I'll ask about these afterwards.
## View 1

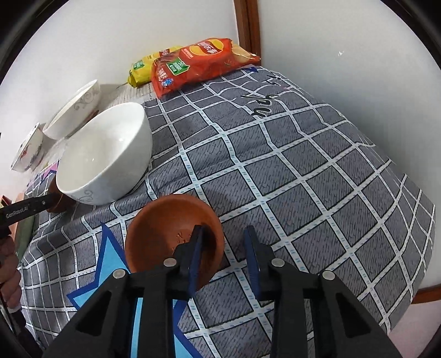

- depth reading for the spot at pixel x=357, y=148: 6 inches
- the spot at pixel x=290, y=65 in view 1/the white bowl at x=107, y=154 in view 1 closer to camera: the white bowl at x=107, y=154 in view 1
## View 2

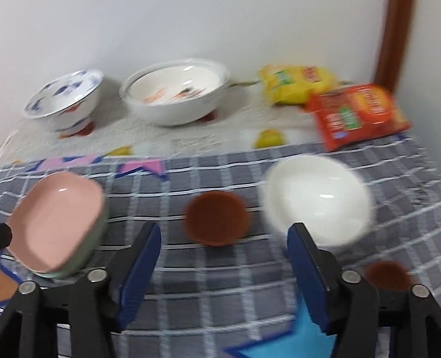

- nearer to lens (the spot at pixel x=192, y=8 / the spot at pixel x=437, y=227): the spot at pixel x=437, y=227
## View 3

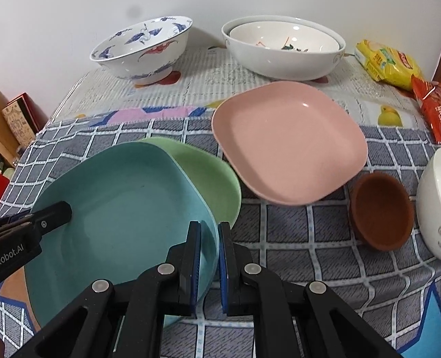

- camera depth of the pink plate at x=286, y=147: 8 inches
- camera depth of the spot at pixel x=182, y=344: 5 inches
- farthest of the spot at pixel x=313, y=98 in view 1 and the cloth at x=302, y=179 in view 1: the spot at pixel x=313, y=98 in view 1
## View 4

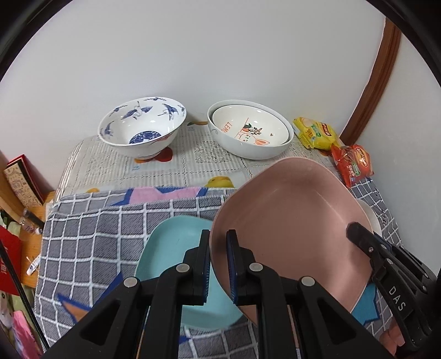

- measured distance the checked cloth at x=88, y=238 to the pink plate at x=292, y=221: 11 inches
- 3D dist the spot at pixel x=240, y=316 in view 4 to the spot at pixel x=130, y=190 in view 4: 10 inches
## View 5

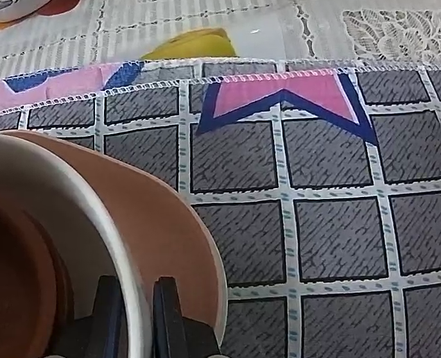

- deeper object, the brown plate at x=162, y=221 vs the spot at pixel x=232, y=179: the spot at pixel x=232, y=179
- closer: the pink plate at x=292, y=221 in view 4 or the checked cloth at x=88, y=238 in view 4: the pink plate
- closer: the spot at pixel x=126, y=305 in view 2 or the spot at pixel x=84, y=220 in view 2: the spot at pixel x=126, y=305 in view 2
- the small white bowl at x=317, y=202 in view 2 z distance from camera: 11 inches
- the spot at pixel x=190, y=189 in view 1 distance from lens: 6 inches
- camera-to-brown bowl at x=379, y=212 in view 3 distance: 6 inches
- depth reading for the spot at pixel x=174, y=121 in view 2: 16 inches
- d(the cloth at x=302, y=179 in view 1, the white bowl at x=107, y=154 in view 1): 9 inches
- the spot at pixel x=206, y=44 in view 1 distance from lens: 9 inches
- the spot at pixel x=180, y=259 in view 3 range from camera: 3 inches
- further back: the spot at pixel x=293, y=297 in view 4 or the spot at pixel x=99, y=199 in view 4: the spot at pixel x=99, y=199 in view 4
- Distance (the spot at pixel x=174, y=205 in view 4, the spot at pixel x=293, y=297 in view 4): 9 inches
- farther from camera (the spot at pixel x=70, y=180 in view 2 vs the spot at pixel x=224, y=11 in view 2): the spot at pixel x=224, y=11 in view 2
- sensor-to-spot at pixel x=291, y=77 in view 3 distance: 10 inches
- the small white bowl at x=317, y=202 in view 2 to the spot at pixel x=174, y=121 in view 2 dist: 10 inches
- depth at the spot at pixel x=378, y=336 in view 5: 5 inches
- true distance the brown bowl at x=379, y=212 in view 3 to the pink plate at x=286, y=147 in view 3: 5 inches
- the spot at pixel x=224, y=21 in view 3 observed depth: 13 inches
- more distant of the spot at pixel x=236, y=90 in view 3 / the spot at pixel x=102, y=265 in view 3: the spot at pixel x=236, y=90 in view 3
